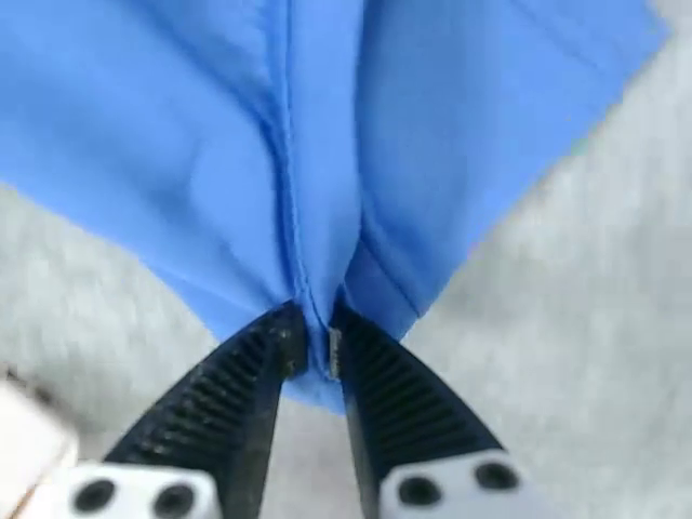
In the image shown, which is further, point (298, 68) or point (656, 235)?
point (656, 235)

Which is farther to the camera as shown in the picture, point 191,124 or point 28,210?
point 28,210

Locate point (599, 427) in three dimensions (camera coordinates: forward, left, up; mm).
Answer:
(205, -108, -72)

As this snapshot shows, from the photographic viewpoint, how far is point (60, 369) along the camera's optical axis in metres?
0.23

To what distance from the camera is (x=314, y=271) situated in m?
0.14

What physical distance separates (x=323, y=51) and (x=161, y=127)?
5.7 centimetres

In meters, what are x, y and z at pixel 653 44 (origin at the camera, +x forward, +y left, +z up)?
(0.130, -0.083, 0.055)

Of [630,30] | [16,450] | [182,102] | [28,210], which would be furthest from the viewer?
[16,450]

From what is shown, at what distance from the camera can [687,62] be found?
0.13 meters

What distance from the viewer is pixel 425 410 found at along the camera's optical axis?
3.70 inches

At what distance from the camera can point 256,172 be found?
0.498 feet

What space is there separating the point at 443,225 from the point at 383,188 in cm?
2.2

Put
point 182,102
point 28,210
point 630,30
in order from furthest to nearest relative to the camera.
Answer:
1. point 28,210
2. point 182,102
3. point 630,30

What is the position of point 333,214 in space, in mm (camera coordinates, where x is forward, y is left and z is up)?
(144, 2, 12)

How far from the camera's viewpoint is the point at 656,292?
0.556 ft

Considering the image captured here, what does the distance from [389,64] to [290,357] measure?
84mm

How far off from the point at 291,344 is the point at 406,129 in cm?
7.0

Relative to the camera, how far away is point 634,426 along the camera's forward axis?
0.662ft

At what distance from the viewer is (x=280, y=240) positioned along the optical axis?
0.509 feet

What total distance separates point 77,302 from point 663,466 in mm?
262

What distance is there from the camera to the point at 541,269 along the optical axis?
17.1cm

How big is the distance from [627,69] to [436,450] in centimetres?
11.2

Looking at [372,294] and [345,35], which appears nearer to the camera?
[345,35]
